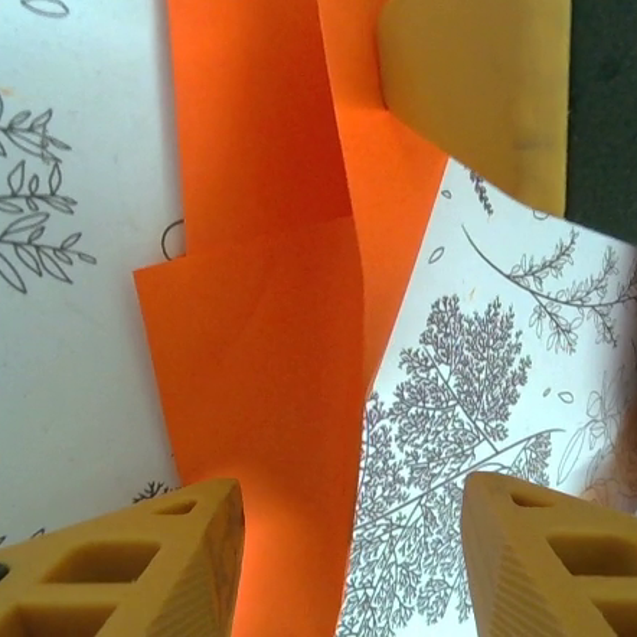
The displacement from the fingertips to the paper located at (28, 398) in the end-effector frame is 50 millimeters left, 20 millimeters up and 0 millimeters forward.
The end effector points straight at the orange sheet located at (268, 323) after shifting 16 millimeters left and 21 millimeters up.
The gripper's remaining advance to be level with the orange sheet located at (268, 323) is 23 millimeters.
